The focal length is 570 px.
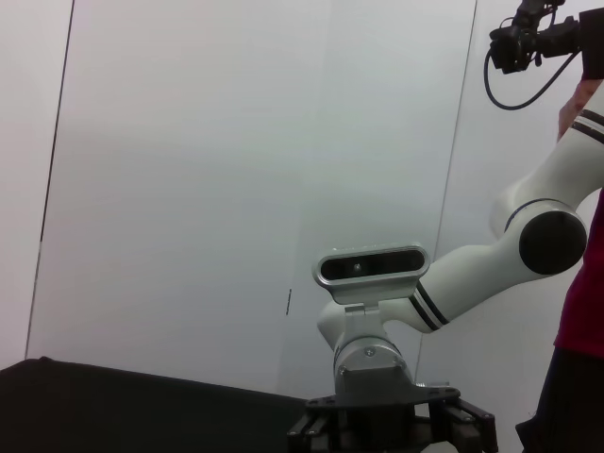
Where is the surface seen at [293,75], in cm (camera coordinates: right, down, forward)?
(-0.4, -24.4, 91.6)

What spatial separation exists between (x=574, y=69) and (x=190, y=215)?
2.232 feet

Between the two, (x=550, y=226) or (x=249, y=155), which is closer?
(x=550, y=226)

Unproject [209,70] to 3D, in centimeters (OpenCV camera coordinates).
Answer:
(-13.5, -24.8, 90.1)

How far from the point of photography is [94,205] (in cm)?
88.3

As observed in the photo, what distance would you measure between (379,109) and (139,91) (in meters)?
0.380

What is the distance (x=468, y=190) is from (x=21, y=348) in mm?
736

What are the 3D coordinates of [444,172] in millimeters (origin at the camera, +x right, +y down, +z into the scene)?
(245, -93, 946)

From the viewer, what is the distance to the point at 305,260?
0.922m

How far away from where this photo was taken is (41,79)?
82.6cm

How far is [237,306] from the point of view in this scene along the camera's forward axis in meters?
0.908

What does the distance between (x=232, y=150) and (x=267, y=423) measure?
0.412 meters

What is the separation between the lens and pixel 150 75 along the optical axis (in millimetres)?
891

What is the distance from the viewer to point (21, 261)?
2.730 ft

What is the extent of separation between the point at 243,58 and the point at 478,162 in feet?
1.372

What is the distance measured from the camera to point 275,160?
91.5cm

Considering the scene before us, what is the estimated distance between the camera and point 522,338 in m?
0.978

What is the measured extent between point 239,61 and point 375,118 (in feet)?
0.769

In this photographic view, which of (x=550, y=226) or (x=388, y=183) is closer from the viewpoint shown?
(x=550, y=226)

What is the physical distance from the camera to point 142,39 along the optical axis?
88.9cm

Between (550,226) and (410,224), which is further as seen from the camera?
(410,224)
